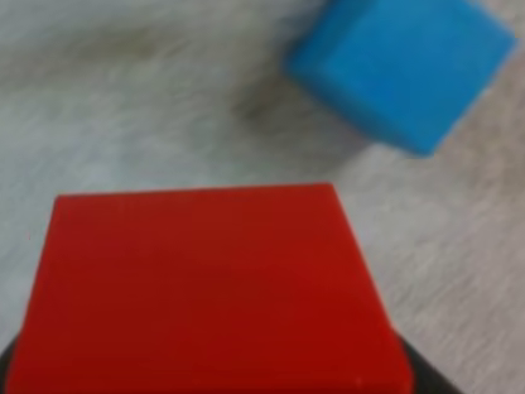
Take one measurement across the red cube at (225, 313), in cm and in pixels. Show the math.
Actual span ~ 4.2 cm
Opposite edges: (27, 313), (385, 313)
Span in the image = 385 - 27 = 358 px
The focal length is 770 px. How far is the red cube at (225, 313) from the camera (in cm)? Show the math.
Depth = focal length * actual span / span in the image = 770 * 4.2 / 358 = 9.0 cm
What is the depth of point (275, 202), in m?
0.112
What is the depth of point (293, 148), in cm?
23.8
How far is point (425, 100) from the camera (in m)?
0.201
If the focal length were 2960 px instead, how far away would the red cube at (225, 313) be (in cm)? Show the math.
Depth = focal length * actual span / span in the image = 2960 * 4.2 / 358 = 34.7 cm
